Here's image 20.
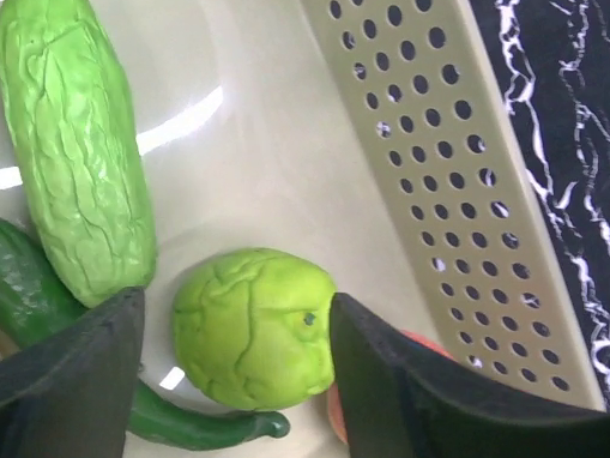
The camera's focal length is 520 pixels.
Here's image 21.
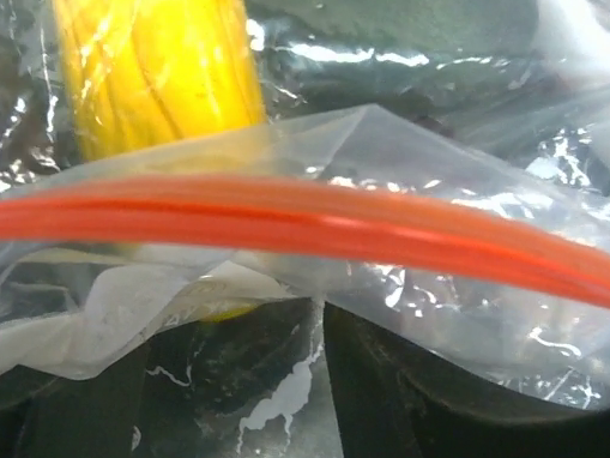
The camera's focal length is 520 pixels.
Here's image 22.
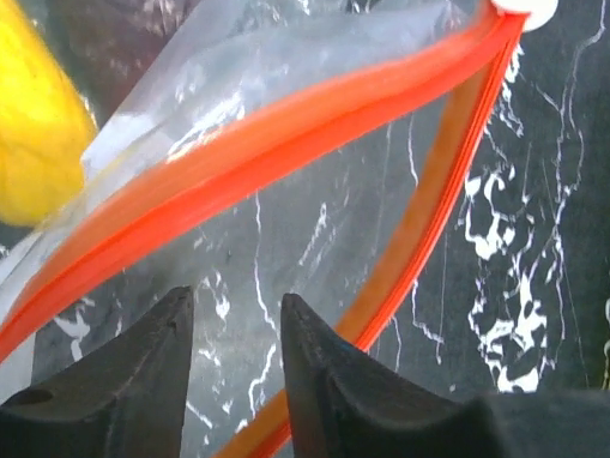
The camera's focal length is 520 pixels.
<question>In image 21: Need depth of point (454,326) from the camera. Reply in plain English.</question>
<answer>It's 15.5 cm away.</answer>
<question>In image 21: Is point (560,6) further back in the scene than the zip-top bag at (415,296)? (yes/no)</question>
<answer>yes</answer>
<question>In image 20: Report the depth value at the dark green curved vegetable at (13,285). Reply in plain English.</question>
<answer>Maybe 16.7 cm.</answer>
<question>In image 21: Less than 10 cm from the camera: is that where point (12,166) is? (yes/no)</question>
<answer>no</answer>
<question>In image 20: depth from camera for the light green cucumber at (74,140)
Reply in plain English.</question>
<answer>16.2 cm or so.</answer>
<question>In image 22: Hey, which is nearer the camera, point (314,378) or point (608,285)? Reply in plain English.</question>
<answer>Point (314,378) is closest.</answer>
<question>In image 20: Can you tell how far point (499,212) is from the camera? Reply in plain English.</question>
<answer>Point (499,212) sits about 23.0 cm away.</answer>
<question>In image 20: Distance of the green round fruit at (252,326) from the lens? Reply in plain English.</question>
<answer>Approximately 17.8 cm.</answer>
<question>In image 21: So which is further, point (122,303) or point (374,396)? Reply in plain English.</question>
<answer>That's point (122,303).</answer>
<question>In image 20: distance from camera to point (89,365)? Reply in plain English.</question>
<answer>Looks like 9.1 cm.</answer>
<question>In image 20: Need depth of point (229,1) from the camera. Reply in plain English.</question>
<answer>The depth is 23.6 cm.</answer>
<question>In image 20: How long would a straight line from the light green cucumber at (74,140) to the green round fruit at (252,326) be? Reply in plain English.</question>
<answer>The distance is about 8.6 cm.</answer>
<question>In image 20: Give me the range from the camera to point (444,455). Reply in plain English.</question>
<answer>Somewhere near 6.7 cm.</answer>
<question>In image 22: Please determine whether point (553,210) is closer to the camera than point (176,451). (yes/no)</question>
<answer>no</answer>
